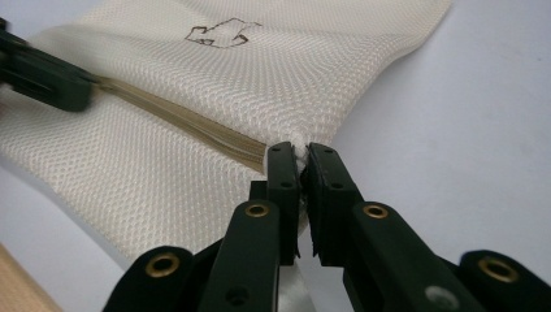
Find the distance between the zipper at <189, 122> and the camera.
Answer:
Around 166 millimeters
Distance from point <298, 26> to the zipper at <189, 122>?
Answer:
Around 150 millimeters
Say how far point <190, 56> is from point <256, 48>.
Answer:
Around 54 millimeters
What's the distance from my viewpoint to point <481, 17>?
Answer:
Around 264 millimeters
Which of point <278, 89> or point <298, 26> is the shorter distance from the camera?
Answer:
Point <278, 89>
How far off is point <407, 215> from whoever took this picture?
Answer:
Around 158 millimeters
